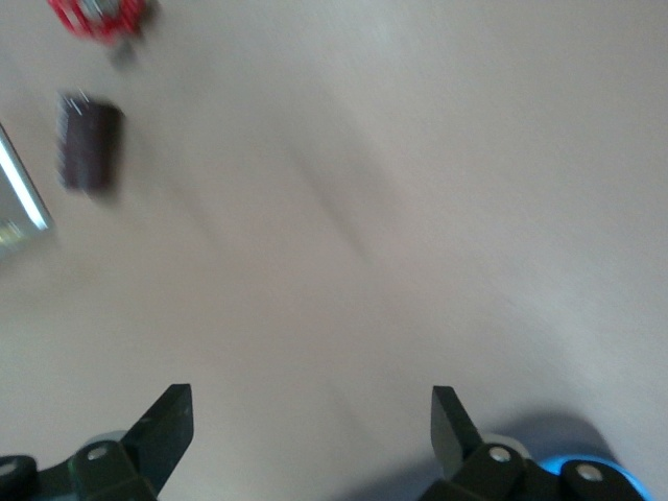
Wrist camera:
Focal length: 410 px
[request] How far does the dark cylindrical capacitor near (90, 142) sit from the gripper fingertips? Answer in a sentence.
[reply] From the end effector fingertips to the dark cylindrical capacitor near (90, 142) it is 22.9 cm.
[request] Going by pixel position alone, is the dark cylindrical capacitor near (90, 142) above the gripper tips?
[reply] Yes.
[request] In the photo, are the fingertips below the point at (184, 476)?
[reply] No.
